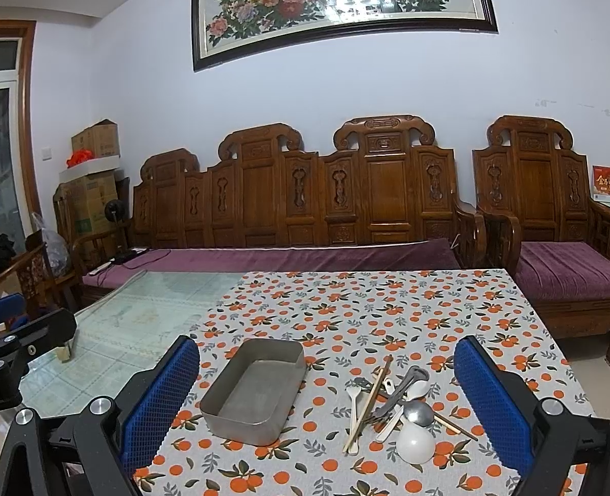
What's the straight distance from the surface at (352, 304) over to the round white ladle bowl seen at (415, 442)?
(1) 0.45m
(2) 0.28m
(1) 0.45m
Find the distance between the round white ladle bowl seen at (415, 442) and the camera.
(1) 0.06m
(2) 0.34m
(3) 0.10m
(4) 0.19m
(2) 0.34m
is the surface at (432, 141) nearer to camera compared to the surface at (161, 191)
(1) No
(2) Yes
(2) Yes
